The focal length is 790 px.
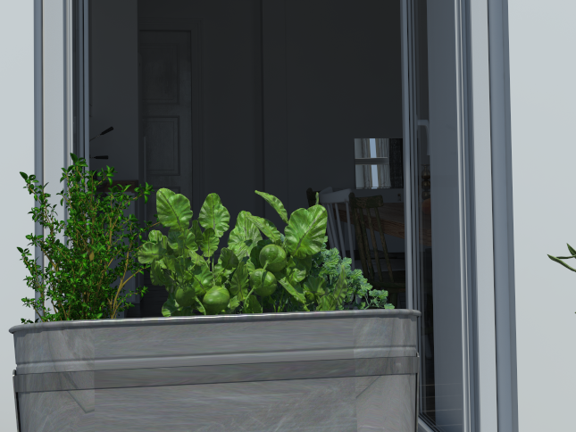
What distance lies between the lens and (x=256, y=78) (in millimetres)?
7925

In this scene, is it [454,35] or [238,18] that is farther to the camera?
[238,18]

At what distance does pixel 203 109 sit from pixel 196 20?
90 cm

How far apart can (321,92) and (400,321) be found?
7.25 meters

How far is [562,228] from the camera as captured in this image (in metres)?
2.10

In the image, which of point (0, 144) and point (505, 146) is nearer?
point (0, 144)

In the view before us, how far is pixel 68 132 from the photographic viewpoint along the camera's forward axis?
6.75 feet

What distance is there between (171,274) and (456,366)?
11728 mm

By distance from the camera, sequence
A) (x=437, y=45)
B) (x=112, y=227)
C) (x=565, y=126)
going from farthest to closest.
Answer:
(x=437, y=45), (x=565, y=126), (x=112, y=227)

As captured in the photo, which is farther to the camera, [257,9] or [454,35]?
[257,9]

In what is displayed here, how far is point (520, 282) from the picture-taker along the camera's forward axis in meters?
2.09

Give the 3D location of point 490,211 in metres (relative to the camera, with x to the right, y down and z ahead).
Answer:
(0.56, -0.01, 2.19)

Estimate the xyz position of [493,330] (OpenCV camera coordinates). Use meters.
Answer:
(0.56, 0.31, 2.21)

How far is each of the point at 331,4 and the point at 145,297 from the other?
151 inches

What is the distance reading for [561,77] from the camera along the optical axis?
207 cm

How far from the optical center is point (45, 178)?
78.3 inches

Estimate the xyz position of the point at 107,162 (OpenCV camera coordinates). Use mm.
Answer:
(-1282, -383, 5536)

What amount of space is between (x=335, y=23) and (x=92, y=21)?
3240 mm

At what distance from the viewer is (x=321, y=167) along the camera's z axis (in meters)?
8.09

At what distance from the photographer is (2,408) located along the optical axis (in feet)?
6.21

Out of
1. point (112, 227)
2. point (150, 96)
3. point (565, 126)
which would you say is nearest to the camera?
point (112, 227)

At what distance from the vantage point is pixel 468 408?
7.49 ft

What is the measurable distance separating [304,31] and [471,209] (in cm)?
603
